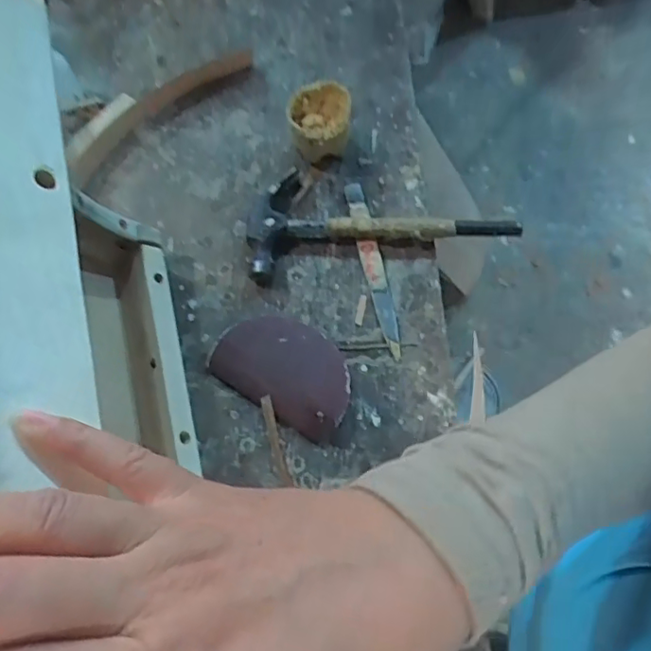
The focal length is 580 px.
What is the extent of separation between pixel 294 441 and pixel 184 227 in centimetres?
22.4

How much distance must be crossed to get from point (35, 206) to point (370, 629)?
0.18 meters

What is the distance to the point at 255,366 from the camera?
19.18 inches

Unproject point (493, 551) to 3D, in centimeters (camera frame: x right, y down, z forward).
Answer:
(4.9, 6.6, 17.1)

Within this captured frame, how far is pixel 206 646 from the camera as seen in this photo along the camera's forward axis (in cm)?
14.3

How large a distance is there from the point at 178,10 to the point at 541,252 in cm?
113.1

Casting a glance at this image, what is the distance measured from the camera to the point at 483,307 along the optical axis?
4.798 ft

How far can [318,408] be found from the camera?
0.47 metres

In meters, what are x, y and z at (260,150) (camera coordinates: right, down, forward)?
(-0.063, -0.170, 0.569)

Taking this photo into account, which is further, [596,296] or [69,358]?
[596,296]

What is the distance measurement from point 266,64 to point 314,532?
1.822ft

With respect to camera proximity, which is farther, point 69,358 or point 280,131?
point 280,131

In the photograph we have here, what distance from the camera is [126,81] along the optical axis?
59.4 centimetres

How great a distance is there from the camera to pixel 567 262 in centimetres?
148.3

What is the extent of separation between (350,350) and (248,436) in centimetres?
11.3

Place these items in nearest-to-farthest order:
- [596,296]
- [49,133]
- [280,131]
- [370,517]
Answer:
[370,517] < [49,133] < [280,131] < [596,296]

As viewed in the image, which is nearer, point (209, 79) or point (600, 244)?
point (209, 79)

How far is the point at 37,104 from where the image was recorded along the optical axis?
0.766ft

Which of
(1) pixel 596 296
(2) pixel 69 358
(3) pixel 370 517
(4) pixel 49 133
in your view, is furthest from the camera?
(1) pixel 596 296

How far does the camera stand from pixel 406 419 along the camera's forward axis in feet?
1.59

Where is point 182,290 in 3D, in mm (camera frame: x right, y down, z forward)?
(-128, -32, 520)

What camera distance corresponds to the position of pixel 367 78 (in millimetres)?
599

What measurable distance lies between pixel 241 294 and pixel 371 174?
172 mm
